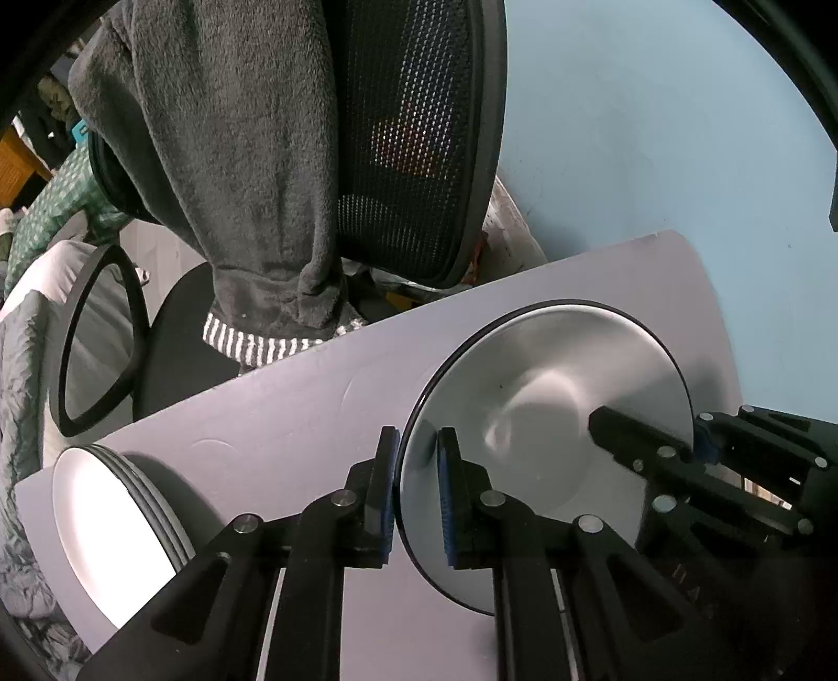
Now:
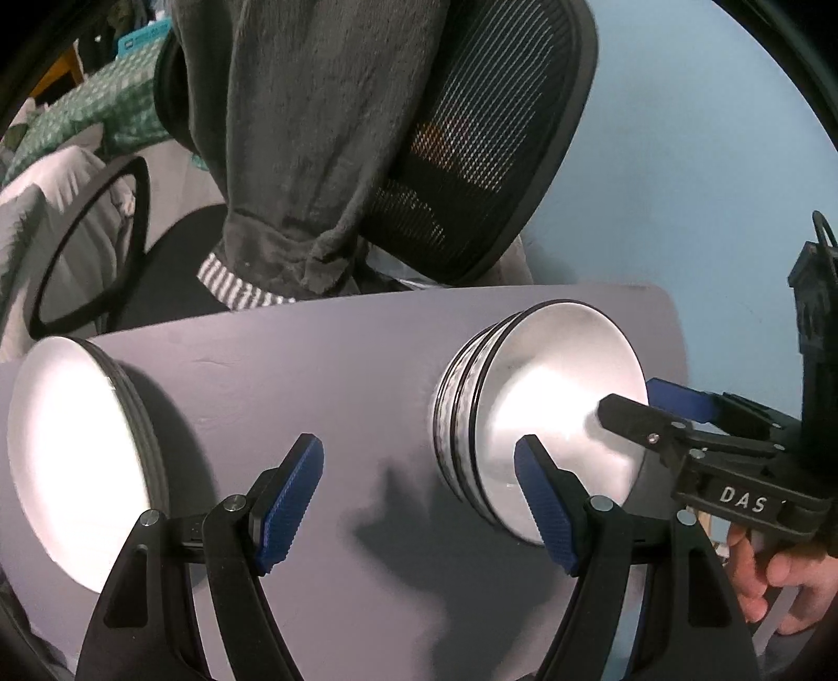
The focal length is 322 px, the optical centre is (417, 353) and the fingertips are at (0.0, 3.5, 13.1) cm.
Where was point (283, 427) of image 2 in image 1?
[283, 487]
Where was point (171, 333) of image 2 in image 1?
[170, 419]
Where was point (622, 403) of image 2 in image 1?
[611, 418]
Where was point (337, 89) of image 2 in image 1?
[255, 129]
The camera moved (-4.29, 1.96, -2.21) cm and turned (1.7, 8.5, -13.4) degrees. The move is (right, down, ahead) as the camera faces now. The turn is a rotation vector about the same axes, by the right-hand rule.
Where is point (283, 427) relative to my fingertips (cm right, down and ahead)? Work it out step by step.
Match in image 1: (283, 487)
Lens distortion: too large to triangulate
Depth by eye ≈ 17.9 cm
Right of the camera ≈ -8.1 cm
Down from the camera ≈ 4.5 cm
From the fingertips = (right, down, depth) − fingertips = (-8.1, 4.5, 17.9) − (0.0, 3.5, 13.1) = (-8.1, 1.0, 4.8) cm
If I closed now, would that point be between the fingertips? no
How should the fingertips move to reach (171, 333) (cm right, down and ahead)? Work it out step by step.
Match in image 1: (170, 419)
Lens distortion: too large to triangulate
Depth by eye ≈ 16.6 cm
Right of the camera ≈ -16.2 cm
Down from the camera ≈ -1.3 cm
From the fingertips = (right, down, depth) − fingertips = (-16.2, -1.3, 16.6) − (0.0, 3.5, 13.1) = (-16.2, -4.8, 3.5) cm
If I closed now, would that point be between the fingertips? no
